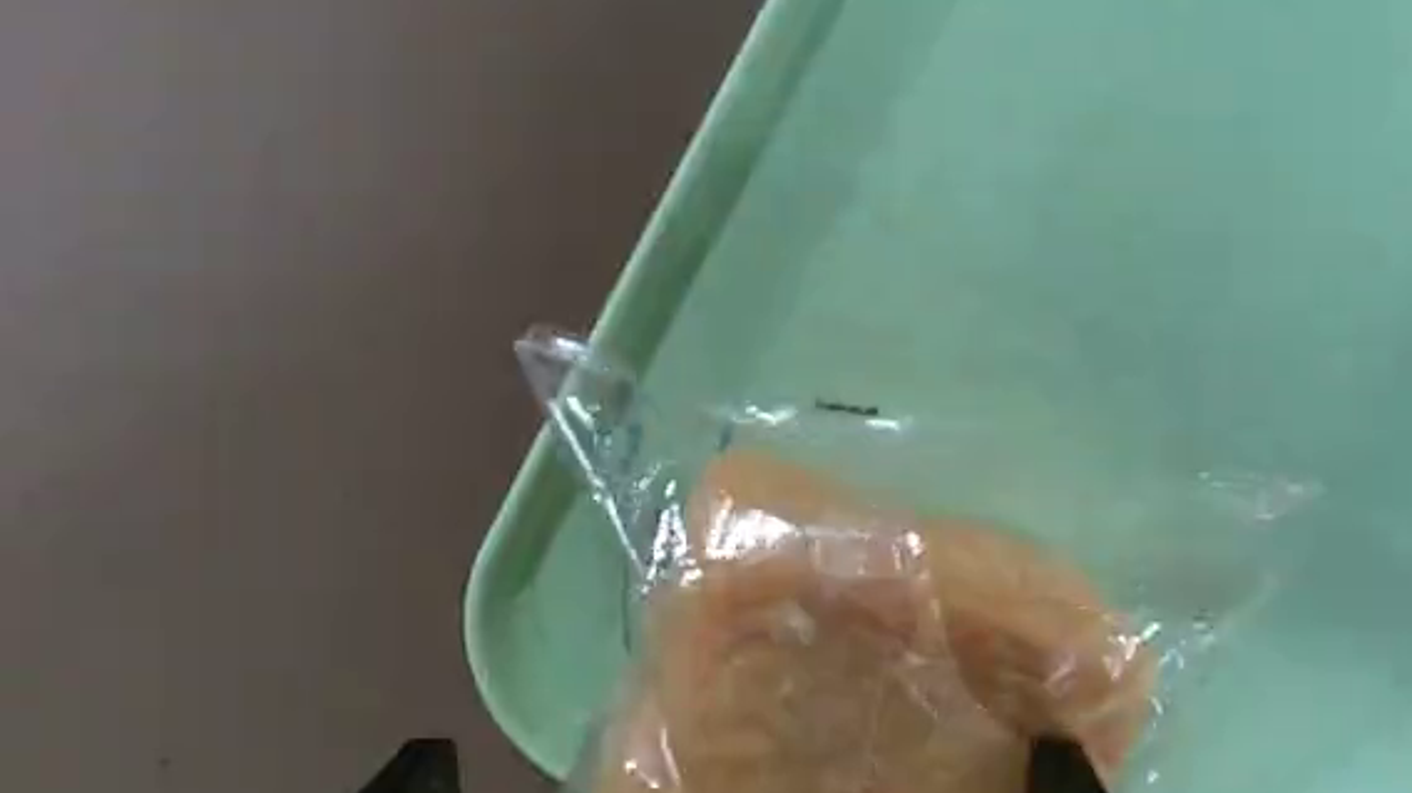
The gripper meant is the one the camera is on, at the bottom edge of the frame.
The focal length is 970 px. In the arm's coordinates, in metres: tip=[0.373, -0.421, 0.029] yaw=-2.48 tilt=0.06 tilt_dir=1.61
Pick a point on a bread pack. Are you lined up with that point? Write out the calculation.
Bread pack: at (846, 766)
Spot straight below the gripper: (748, 756)
Error right in the picture ~ 0.016 m
Error up in the picture ~ 0.004 m
Picture right, in the arm's axes = (cos(yaw), sin(yaw)) = (cos(-2.48), sin(-2.48)) = (-0.789, -0.614)
Picture up, in the arm's axes = (-sin(yaw), cos(yaw)) = (0.614, -0.789)
Move = error right * picture right + error up * picture up = 0.016 * (-0.789, -0.614) + 0.004 * (0.614, -0.789) = (-0.010, -0.013) m
New position = tip + move = (0.373, -0.421) + (-0.010, -0.013) = (0.363, -0.434) m
Distance to move = sqrt((-0.010)**2 + (-0.013)**2) = 0.016 m
Lined up (within 0.02 m)? 0.016 < 0.02, so yes
